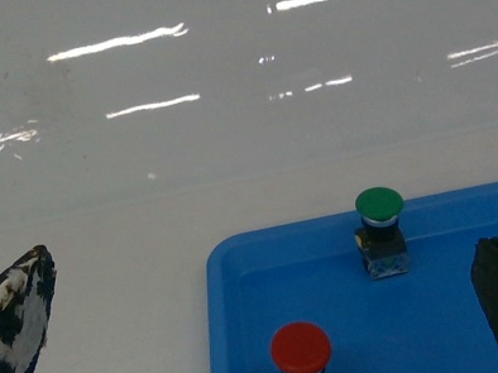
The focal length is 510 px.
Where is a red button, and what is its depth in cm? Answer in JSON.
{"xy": [300, 368], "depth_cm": 30.6}
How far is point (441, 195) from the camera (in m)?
0.479
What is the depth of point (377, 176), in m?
0.578
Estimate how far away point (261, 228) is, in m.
0.543
